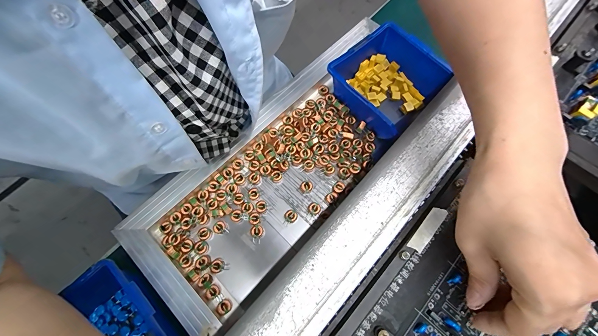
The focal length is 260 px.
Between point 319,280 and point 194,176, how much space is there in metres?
0.214

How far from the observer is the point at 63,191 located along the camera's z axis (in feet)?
3.353

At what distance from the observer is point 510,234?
5.72 inches

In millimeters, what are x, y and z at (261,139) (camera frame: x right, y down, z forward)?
(-51, -39, 360)

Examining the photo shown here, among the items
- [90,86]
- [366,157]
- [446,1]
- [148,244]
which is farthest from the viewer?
[366,157]

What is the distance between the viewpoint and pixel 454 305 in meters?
0.204

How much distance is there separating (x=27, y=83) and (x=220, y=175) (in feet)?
0.700

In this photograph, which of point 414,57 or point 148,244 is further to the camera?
point 414,57

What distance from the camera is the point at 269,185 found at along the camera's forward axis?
34.8 cm

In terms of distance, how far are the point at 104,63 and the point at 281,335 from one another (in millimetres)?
209

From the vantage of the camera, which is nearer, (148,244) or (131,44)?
(131,44)

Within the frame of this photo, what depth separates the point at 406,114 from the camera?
1.236 feet

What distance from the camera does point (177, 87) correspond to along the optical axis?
0.191m

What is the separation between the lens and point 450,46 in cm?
19.9

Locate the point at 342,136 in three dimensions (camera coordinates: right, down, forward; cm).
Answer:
(5.9, -4.3, 36.1)

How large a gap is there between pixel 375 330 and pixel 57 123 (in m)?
0.253

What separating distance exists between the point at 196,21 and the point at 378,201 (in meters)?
0.186

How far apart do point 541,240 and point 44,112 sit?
27.9 centimetres

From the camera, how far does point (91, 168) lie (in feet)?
0.629

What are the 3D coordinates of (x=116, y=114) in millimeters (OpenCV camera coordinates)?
(-118, -35, 171)

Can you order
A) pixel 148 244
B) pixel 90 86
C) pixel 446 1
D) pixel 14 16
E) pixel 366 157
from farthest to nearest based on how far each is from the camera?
pixel 366 157, pixel 148 244, pixel 446 1, pixel 90 86, pixel 14 16

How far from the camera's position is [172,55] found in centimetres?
16.0
